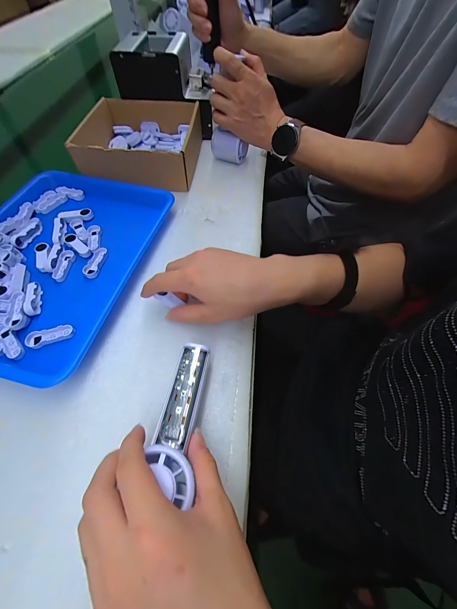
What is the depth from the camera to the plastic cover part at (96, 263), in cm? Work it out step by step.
Edges: (106, 248), (86, 277)
True size across the line of sight ~ 5.1 cm
Apparent size = sqrt((106 - 86)**2 + (277 - 248)**2) = 35 px
Focal length ~ 260 px
Distance from the camera = focal length * true size / apparent size = 260 * 5.1 / 35 = 37.9 cm
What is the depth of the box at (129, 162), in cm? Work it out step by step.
Edges: (65, 141), (201, 147)
True size across the line of sight ~ 26.1 cm
Apparent size = sqrt((201 - 65)**2 + (147 - 141)**2) = 136 px
Distance from the camera = focal length * true size / apparent size = 260 * 26.1 / 136 = 49.9 cm
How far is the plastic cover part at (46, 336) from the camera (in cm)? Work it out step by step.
Edges: (24, 342), (74, 331)
True size across the line of sight ~ 6.1 cm
Apparent size = sqrt((74 - 24)**2 + (342 - 331)**2) = 51 px
Distance from the camera = focal length * true size / apparent size = 260 * 6.1 / 51 = 31.1 cm
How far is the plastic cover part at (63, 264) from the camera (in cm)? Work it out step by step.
Edges: (70, 250), (55, 280)
True size across the line of sight ~ 4.8 cm
Apparent size = sqrt((70 - 55)**2 + (280 - 250)**2) = 34 px
Distance from the camera = focal length * true size / apparent size = 260 * 4.8 / 34 = 36.7 cm
